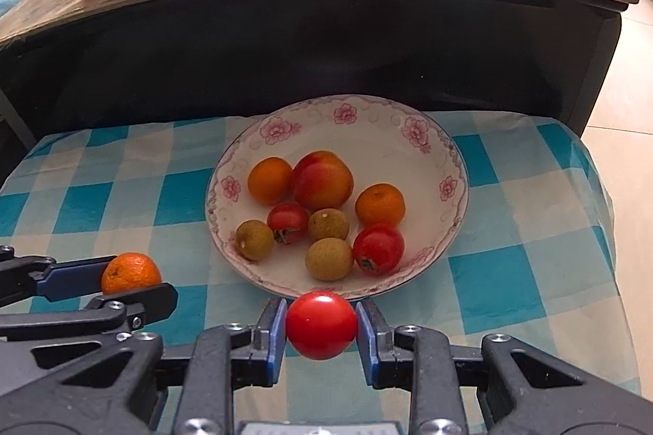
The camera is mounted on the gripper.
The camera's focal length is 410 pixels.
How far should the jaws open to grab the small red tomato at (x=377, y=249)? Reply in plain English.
Around 3.2 centimetres across.
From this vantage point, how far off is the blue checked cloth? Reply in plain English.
Looks like 24.8 centimetres.
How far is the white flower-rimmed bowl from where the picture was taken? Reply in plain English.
About 32.2 centimetres.
